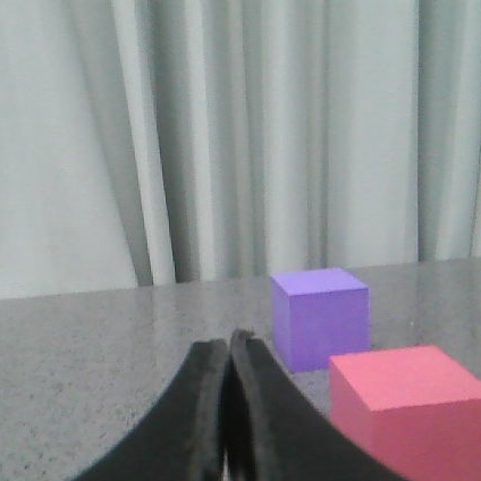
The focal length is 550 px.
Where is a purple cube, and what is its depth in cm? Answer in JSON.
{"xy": [319, 305], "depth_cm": 40.6}
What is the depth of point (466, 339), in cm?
45.4
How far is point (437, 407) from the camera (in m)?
0.244
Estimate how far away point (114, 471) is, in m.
0.068
